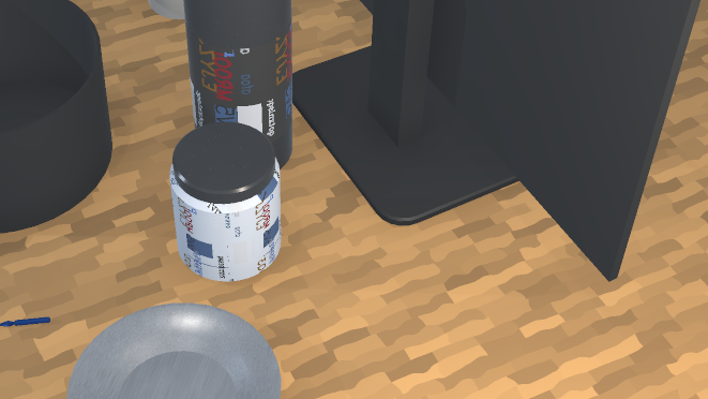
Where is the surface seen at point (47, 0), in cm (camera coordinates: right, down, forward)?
(-27.3, -17.7, 108.0)

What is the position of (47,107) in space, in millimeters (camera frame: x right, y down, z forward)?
(-286, -86, 1134)

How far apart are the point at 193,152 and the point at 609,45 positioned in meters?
0.340

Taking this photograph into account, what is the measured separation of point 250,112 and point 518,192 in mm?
254

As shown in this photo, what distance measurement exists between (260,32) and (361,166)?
180mm

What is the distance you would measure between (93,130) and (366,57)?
29.3 cm

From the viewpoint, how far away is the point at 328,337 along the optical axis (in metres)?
0.971

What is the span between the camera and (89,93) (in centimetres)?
100.3

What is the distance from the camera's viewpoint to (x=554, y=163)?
920 mm

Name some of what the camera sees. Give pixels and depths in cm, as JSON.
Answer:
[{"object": "plate", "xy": [175, 382], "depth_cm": 93.3}, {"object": "monitor", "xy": [510, 55], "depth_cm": 92.2}, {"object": "jar", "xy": [226, 201], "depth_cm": 93.2}]

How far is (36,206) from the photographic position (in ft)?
3.364

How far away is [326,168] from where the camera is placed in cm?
109.8

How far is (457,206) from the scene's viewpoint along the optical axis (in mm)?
1069

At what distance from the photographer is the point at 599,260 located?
91.1 centimetres

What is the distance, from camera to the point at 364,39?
1.223 meters
